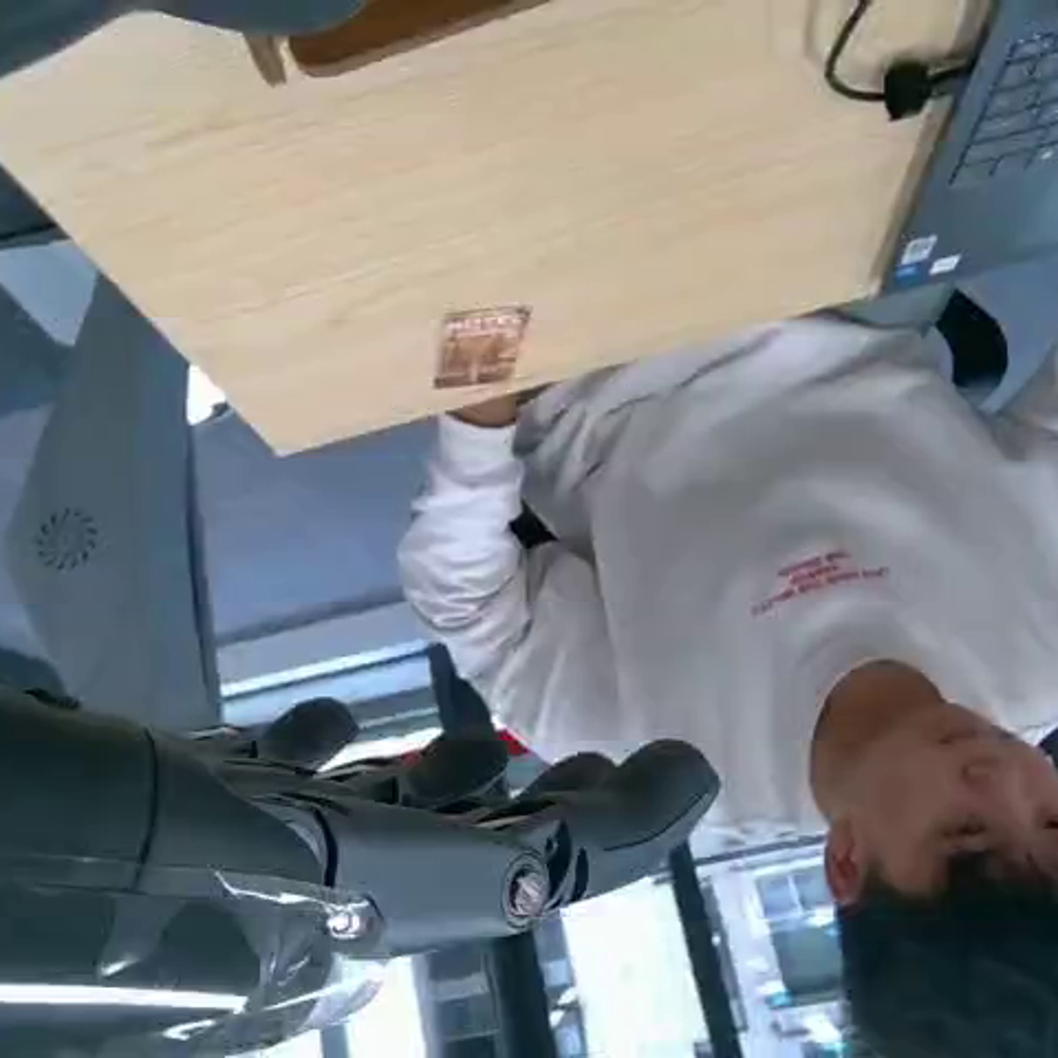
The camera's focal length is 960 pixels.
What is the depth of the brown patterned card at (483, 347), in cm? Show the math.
Real span ≈ 5.1 cm
Opposite edges: (441, 347), (519, 347)
Span in pixels = 519 - 441 = 78 px
Distance from the camera = focal length × real span / span in pixels = 960 × 5.1 / 78 = 62.8 cm
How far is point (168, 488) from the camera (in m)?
1.443
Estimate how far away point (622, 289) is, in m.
0.572
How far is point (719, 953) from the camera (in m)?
3.418
